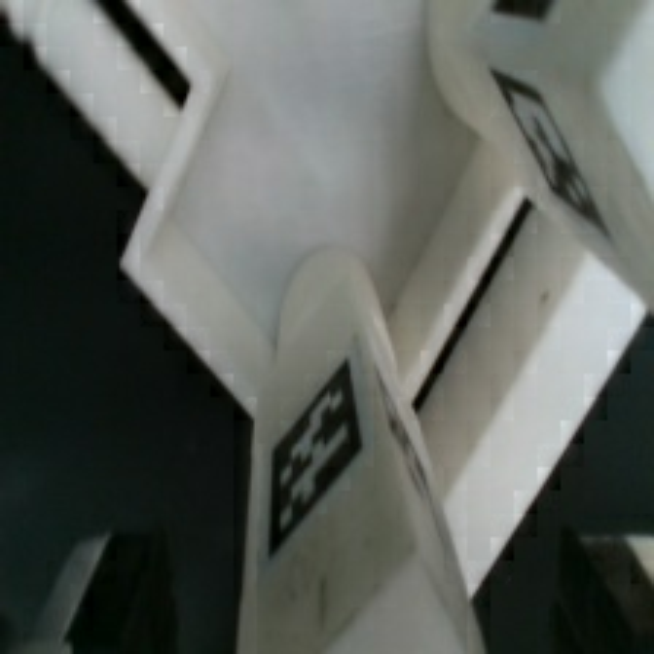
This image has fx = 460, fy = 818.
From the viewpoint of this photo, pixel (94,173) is 13.4 cm away.
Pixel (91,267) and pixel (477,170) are 11.6 cm apart.
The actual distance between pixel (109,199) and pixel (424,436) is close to 10.4 cm.
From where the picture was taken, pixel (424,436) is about 14.8 cm away.
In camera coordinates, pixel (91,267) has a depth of 13.9 cm.
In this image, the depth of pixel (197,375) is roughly 14.9 cm.
